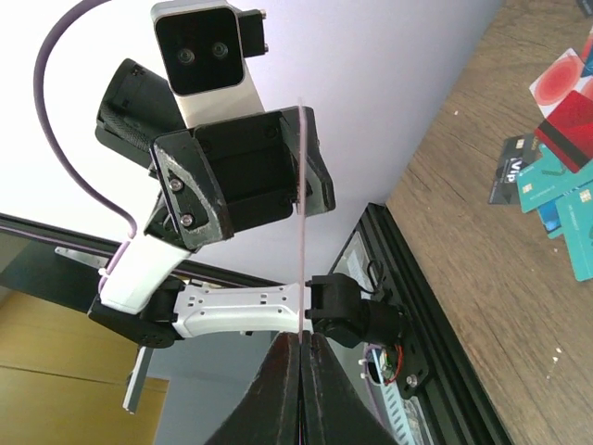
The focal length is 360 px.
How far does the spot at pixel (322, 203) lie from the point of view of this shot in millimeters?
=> About 163 mm.
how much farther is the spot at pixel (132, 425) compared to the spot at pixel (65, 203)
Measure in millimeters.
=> About 2258 mm.
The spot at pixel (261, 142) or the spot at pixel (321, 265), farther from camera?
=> The spot at pixel (321, 265).
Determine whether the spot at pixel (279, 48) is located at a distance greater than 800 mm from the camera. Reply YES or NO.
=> NO.
